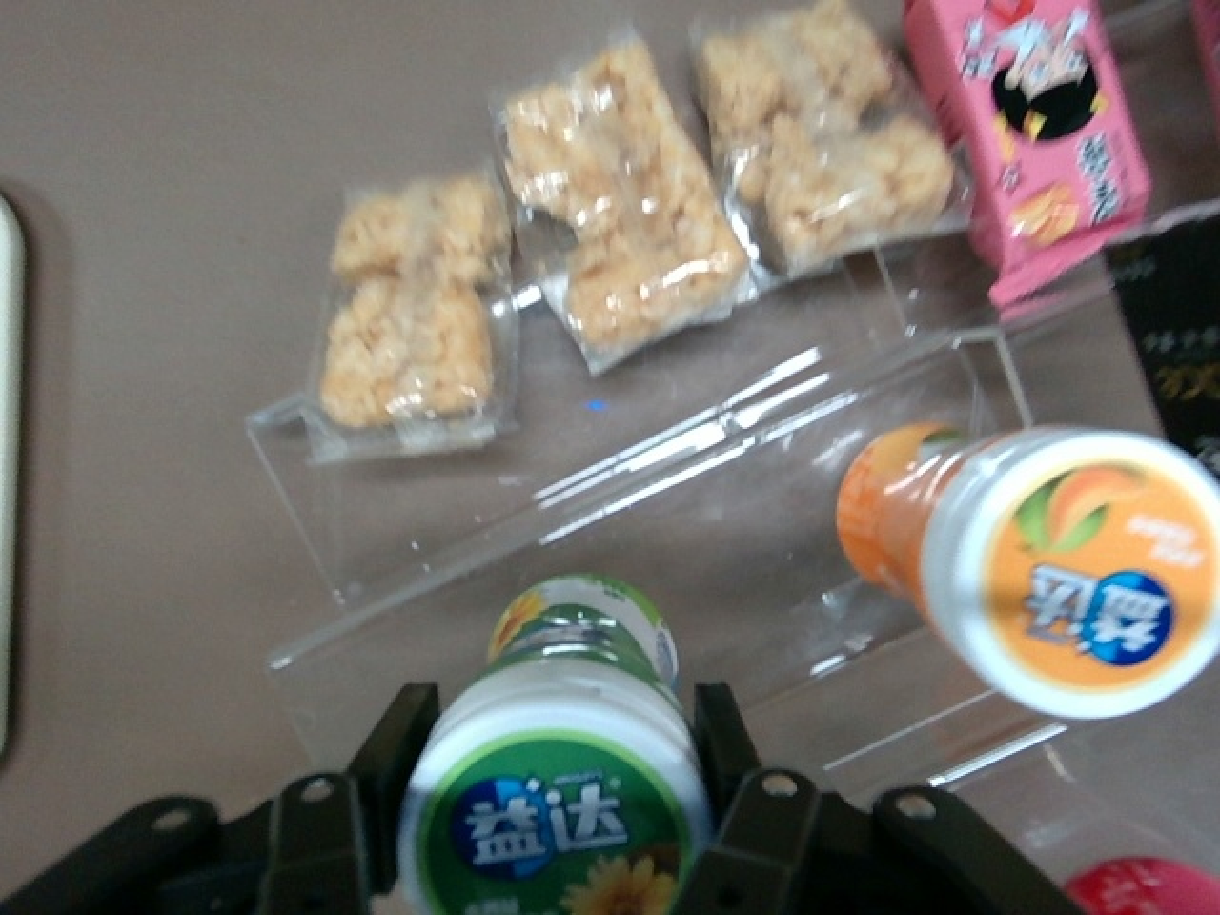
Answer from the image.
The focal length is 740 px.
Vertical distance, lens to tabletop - 30.2 cm
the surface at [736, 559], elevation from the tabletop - 0.0 cm
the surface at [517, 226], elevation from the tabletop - 2.2 cm
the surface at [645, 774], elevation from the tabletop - 18.2 cm
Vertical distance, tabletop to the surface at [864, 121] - 3.7 cm
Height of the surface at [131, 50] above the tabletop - 0.0 cm
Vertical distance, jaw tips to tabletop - 15.1 cm
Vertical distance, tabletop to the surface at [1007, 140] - 6.5 cm
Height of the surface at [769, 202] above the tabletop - 4.6 cm
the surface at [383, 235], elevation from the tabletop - 3.0 cm
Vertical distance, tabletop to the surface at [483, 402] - 5.5 cm
